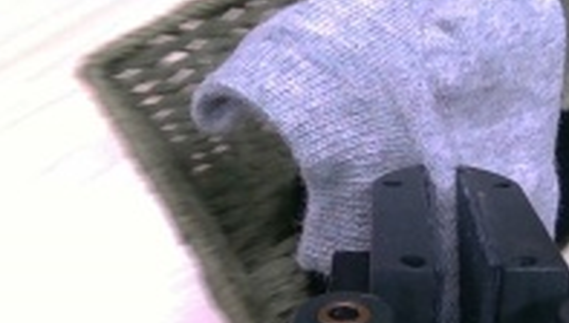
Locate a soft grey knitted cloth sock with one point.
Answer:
(437, 62)

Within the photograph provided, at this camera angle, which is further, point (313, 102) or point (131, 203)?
point (131, 203)

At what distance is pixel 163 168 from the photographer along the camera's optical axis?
0.205 m

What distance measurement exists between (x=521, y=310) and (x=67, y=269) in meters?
0.276

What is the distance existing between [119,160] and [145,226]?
0.128ft

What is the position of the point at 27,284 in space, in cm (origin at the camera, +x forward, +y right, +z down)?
(31.7, -11.9, 5.9)

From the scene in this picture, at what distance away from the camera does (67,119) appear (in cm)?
35.1

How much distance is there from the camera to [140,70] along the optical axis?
0.745 ft

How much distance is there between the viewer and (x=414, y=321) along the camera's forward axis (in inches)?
3.15

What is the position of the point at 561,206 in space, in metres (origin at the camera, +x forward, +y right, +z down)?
(0.253, 0.118, 0.018)

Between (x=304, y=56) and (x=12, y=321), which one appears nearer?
(x=304, y=56)

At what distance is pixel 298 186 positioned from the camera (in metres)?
0.307

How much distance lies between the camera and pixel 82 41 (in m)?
0.368

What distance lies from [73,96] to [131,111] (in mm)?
150

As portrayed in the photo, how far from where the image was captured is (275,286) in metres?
0.289

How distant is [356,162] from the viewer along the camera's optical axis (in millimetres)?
108

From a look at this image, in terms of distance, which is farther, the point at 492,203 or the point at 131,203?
the point at 131,203

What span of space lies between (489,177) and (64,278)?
0.839 ft
